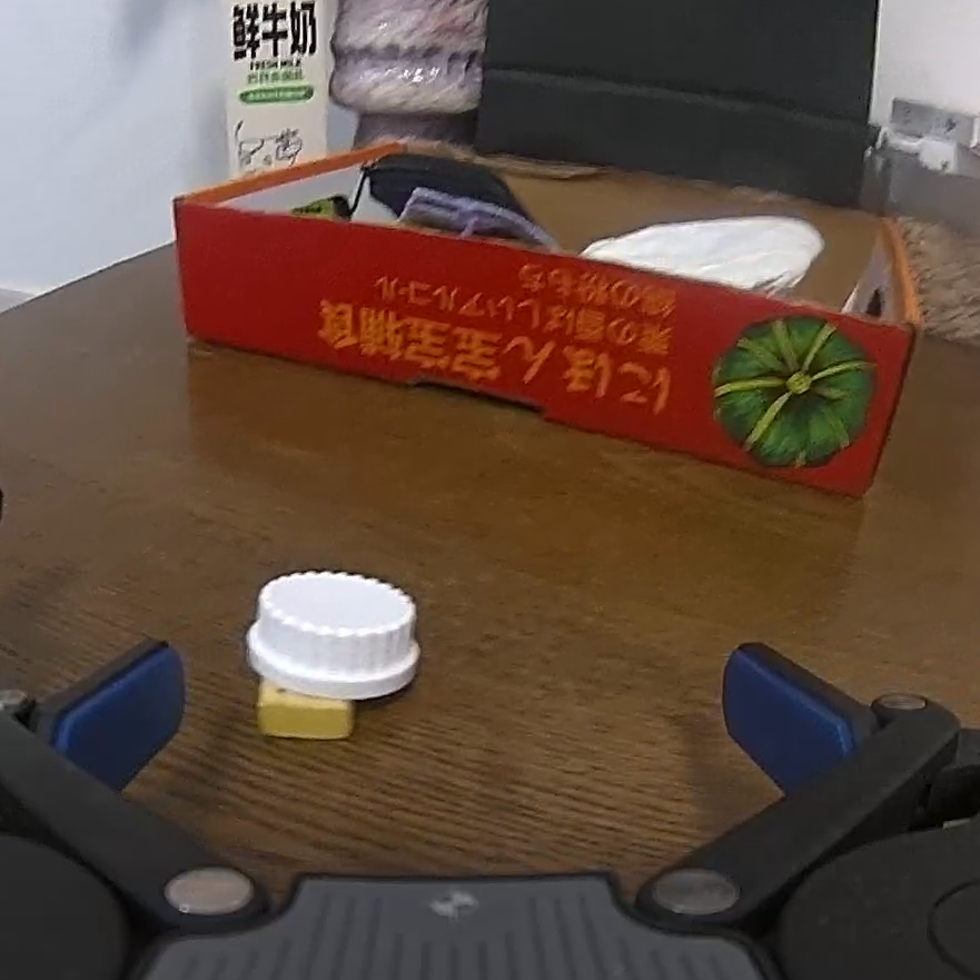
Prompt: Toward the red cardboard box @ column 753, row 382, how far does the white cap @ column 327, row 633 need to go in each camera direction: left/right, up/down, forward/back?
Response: Right 5.3 inches; up 2.6 inches; forward 4.1 inches.

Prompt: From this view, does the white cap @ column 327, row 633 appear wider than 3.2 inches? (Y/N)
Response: N.

